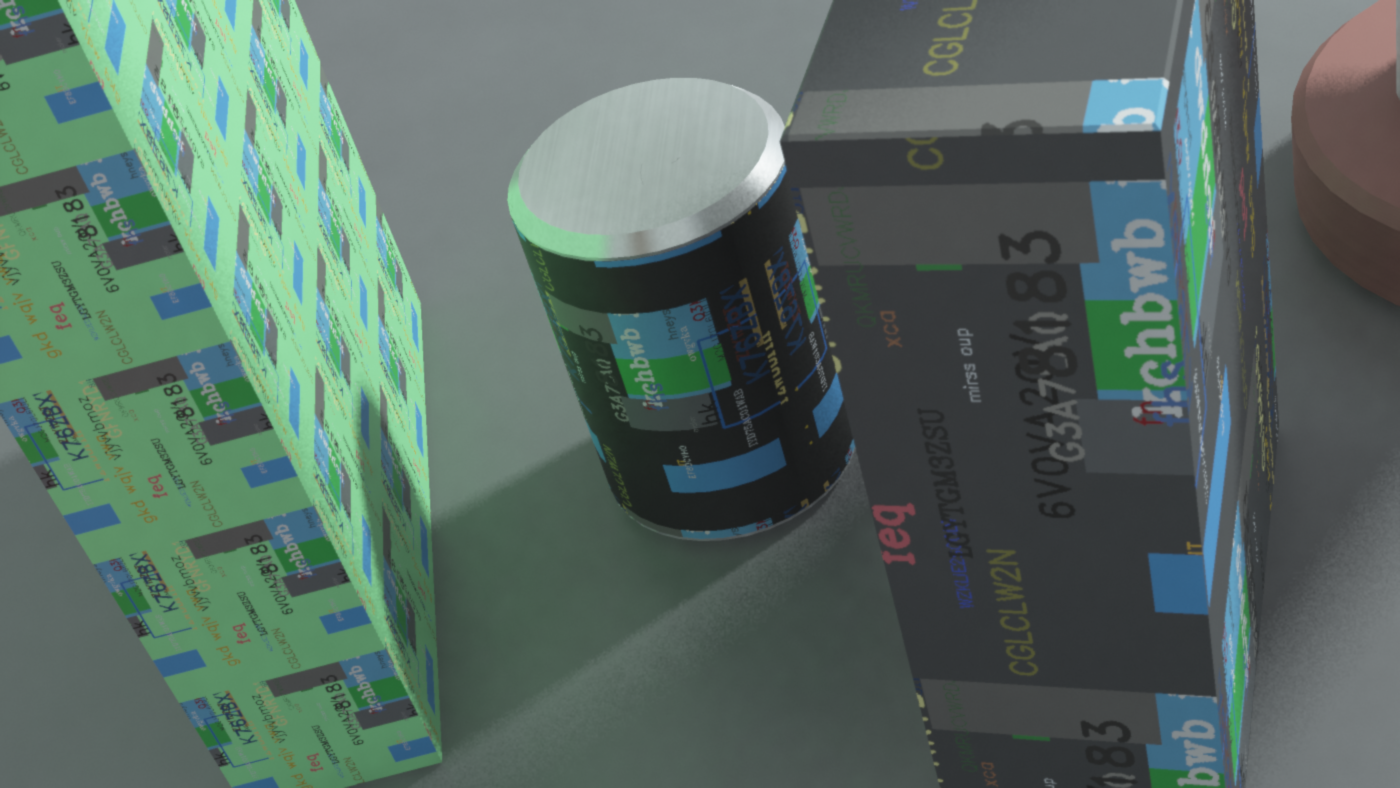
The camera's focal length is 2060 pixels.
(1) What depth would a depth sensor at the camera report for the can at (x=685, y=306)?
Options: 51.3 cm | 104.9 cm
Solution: 51.3 cm
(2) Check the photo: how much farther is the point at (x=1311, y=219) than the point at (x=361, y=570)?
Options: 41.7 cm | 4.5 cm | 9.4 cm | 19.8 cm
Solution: 9.4 cm
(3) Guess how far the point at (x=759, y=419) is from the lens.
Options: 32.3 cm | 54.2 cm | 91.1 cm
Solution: 54.2 cm
